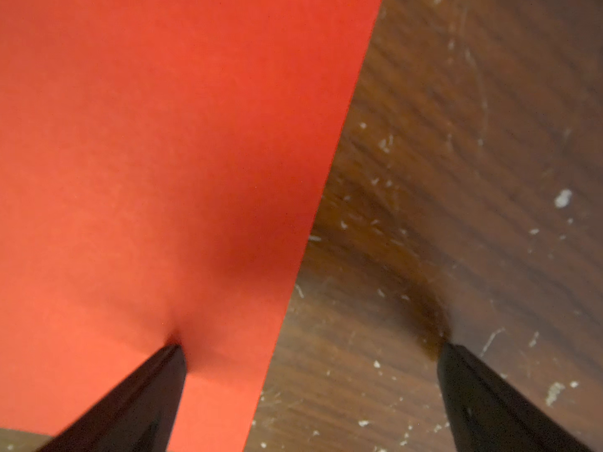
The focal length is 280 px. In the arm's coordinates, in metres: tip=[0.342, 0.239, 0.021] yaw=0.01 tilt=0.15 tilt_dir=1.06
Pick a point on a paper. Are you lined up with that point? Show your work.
Paper: at (119, 97)
Going straight down, the gripper lands at: (301, 349)
Gap right in the picture ≈ -0.046 m
Gap up in the picture ≈ 0.079 m
Picture right, in the arm's axes = (cos(yaw), sin(yaw)) = (cos(0.01), sin(0.01)) = (1.000, 0.010)
Picture up, in the arm's axes = (-sin(yaw), cos(yaw)) = (-0.010, 1.000)
Move = gap right · picture right + gap up · picture up = -0.046 · (1.000, 0.010) + 0.079 · (-0.010, 1.000) = (-0.047, 0.079) m
Target = tip + move = (0.342, 0.239) + (-0.047, 0.079) = (0.295, 0.318) m
Distance to move = √((-0.047)² + 0.079²) = 0.092 m
Lined up (within 0.02 m)? 0.092 ≥ 0.02, so no
